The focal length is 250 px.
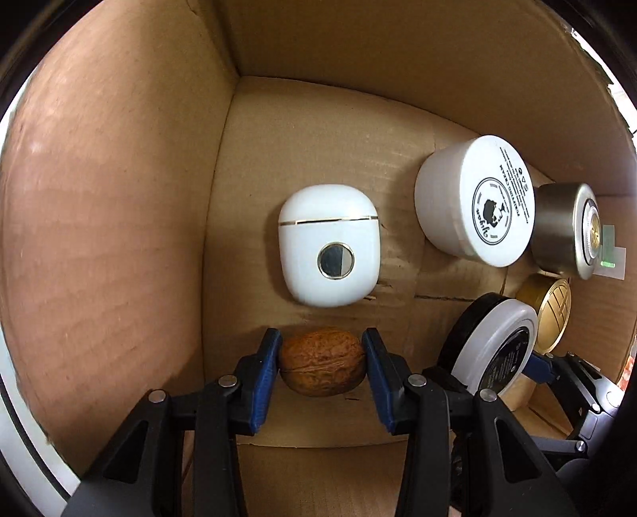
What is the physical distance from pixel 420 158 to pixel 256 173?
0.294ft

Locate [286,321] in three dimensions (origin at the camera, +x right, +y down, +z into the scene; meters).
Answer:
(-0.017, 0.027, 0.126)

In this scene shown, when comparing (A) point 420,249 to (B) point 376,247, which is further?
(A) point 420,249

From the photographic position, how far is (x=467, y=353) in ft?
0.325

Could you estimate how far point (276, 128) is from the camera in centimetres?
10.9

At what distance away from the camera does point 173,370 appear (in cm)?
8.7

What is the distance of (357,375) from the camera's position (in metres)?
0.096

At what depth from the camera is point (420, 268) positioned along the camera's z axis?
0.432ft

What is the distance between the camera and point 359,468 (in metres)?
0.126

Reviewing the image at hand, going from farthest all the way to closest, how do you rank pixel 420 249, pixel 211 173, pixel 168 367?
pixel 420 249
pixel 211 173
pixel 168 367

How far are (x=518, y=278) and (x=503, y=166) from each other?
10.3 cm

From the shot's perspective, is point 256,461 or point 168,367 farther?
point 256,461

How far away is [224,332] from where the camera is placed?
0.123m

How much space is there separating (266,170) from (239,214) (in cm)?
2.6

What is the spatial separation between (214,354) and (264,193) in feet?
0.304

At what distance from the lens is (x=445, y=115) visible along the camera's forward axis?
4.47 inches

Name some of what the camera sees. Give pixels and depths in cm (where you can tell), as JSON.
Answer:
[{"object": "open cardboard box", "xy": [100, 239]}, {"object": "brown walnut", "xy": [321, 362], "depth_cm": 9.3}, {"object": "compact", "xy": [494, 350], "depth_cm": 8.8}, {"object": "white earbud case", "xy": [329, 255], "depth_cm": 9.9}]

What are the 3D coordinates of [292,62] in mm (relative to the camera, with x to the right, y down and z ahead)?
(-14, -105, 89)
